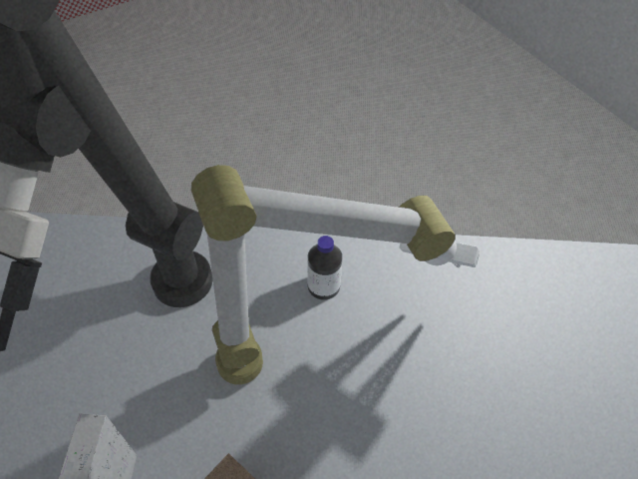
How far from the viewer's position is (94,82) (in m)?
0.69

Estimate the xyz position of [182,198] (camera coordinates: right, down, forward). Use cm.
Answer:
(-59.4, -18.0, 252.7)

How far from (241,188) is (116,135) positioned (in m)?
0.19

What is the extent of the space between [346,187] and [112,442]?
1.86 meters

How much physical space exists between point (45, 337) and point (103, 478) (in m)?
0.38

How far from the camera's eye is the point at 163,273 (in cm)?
109.1

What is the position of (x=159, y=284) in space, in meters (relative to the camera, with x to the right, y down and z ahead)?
(-0.311, 0.088, 1.123)

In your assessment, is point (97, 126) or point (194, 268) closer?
point (97, 126)

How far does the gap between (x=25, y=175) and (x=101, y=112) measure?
11.6 centimetres

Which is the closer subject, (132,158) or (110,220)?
(132,158)

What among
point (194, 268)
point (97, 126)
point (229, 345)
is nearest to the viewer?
point (97, 126)

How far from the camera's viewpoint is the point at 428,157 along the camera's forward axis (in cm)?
269.8

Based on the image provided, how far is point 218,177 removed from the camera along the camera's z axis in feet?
2.29

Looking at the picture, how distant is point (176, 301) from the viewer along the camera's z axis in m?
1.11

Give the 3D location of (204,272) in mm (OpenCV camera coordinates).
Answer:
(-225, 66, 1141)

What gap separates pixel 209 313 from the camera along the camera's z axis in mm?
1126

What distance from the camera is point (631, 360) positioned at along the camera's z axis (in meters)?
1.08

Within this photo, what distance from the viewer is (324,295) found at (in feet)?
3.73

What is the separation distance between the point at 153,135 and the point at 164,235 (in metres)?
1.93

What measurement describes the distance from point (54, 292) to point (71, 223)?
0.583ft

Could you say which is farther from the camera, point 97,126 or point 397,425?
point 397,425

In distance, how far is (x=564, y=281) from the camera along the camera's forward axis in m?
1.18

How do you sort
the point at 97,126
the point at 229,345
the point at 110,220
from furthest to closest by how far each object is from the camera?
the point at 110,220 → the point at 229,345 → the point at 97,126
